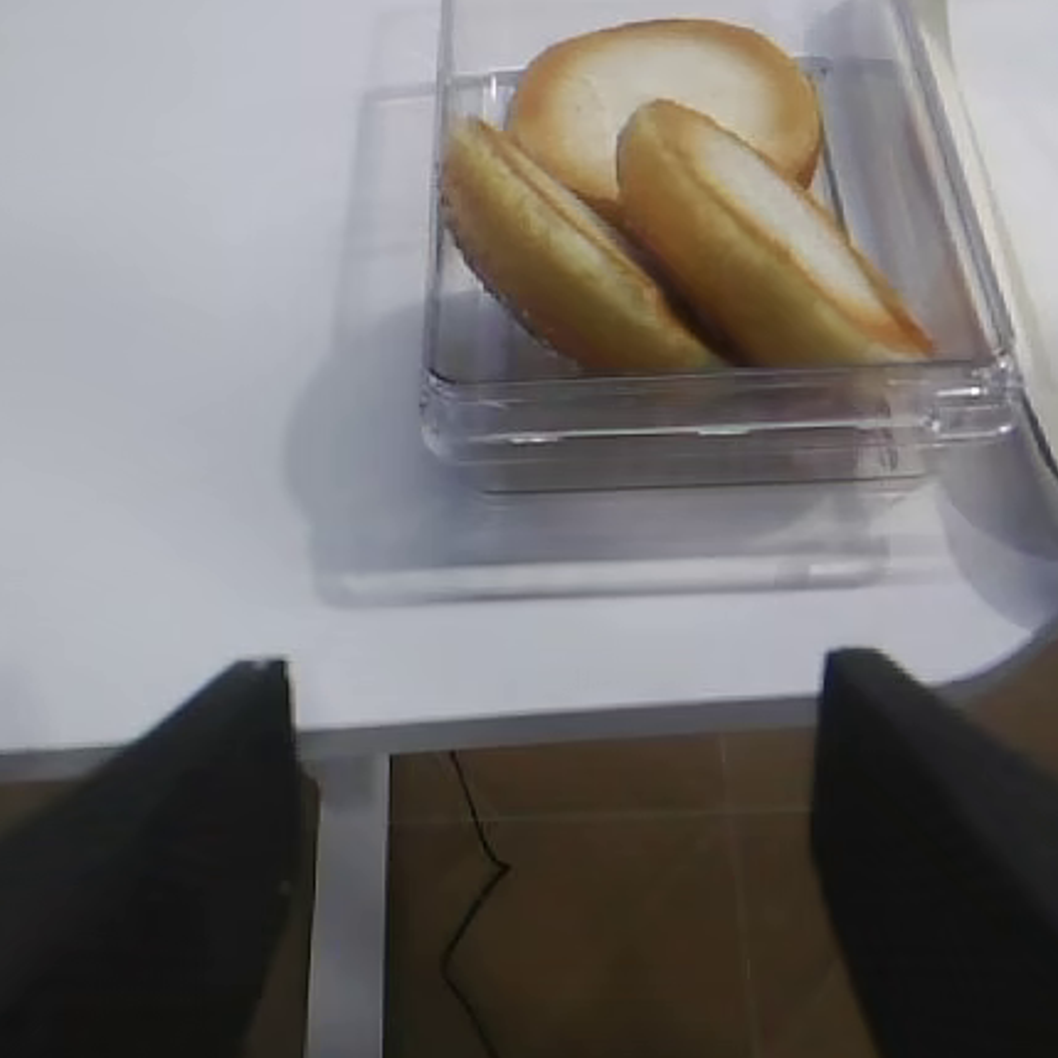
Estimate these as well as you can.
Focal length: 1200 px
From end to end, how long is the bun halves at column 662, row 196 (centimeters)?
Looks like 8.0 centimeters.
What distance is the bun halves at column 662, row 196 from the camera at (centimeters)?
It's roughly 28.7 centimeters from the lens.
